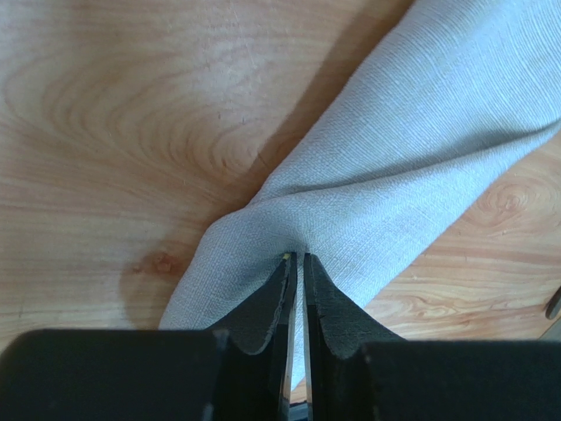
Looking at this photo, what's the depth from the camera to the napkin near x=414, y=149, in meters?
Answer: 0.134 meters
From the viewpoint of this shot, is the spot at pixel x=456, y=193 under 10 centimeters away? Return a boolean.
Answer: False
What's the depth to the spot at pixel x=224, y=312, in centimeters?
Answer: 14.0 centimeters
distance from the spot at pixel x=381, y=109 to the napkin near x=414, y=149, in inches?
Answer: 0.9 inches
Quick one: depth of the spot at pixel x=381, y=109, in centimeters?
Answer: 12.2 centimeters
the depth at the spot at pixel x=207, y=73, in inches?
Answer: 4.3 inches
